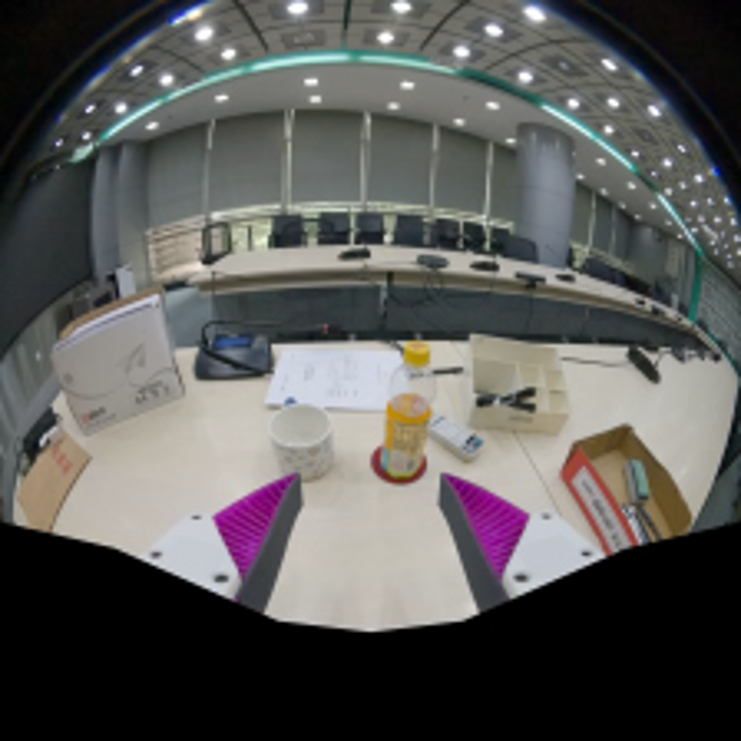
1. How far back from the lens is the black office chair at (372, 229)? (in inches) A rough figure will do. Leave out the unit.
181
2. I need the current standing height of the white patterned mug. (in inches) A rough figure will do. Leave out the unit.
3
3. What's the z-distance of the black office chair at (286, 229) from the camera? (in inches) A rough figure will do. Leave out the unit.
153
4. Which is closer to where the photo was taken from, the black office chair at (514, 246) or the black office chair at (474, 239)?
black office chair at (514, 246)
